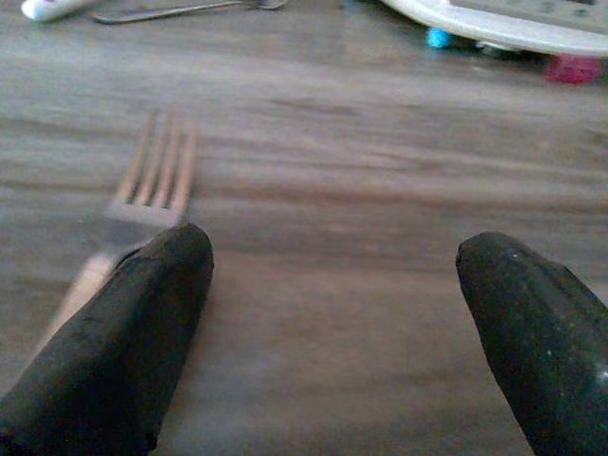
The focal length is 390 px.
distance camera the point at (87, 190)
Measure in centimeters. 12.7
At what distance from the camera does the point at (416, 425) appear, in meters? 0.089
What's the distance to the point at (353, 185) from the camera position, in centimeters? 15.1
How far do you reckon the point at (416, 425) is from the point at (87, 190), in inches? 4.7
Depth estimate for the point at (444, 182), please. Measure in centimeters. 16.0
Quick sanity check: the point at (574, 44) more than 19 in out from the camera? no
